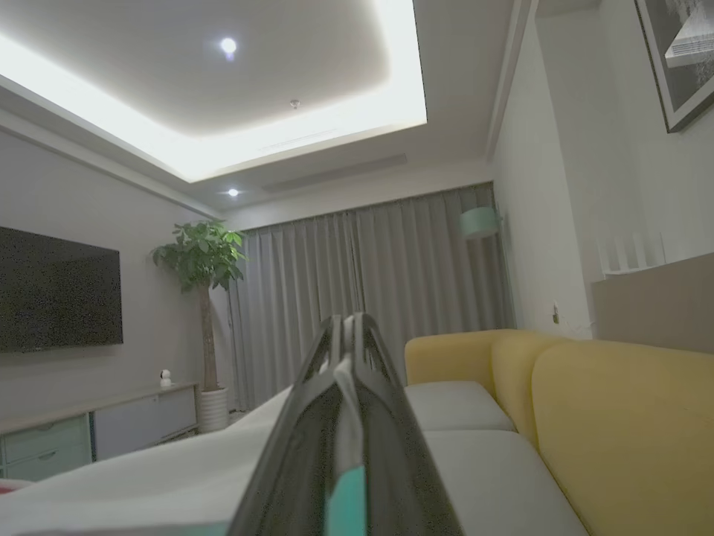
Prompt: Let me check the distance from pixel x=236, y=403 to pixel x=8, y=91. Answer in metres.
Response: 3.20 m.

Prompt: Can you tell if pixel x=24, y=202 is closer to the camera than pixel x=245, y=319? True or false?
Response: True.

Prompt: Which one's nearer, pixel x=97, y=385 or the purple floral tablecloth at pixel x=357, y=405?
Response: No purple floral tablecloth in this image.

Prompt: Checking: how far is the yellow sofa at pixel x=649, y=417 from my camera right now, in metres?
Response: 0.56 m.

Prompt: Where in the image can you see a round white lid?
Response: Not in frame.

